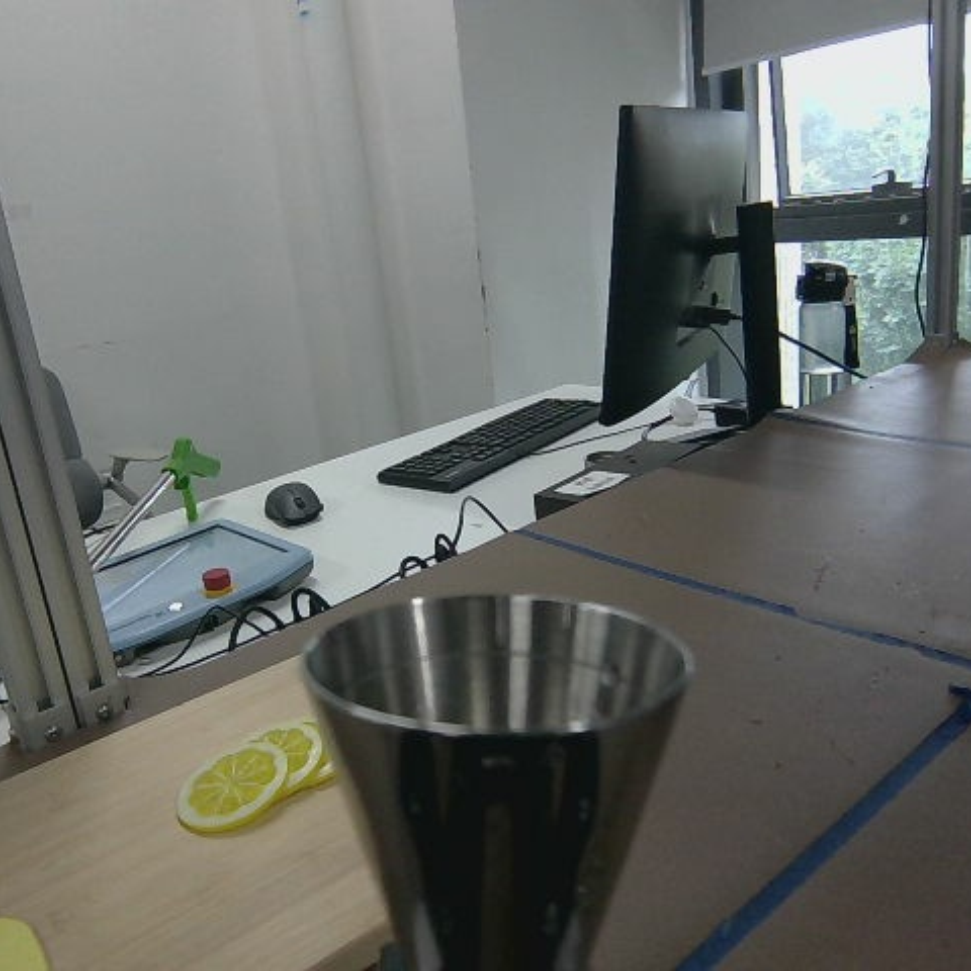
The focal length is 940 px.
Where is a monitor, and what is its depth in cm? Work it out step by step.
Position in the image: (688, 231)
Edges: (689, 110), (689, 375)
Size in the image = 375 - 110 = 265 px
Physical size: about 31.5 cm
Depth = focal length * physical size / size in the image = 940 * 31.5 / 265 = 111.7 cm
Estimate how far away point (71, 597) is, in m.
0.57
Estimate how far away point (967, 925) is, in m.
0.37
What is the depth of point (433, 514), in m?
1.21
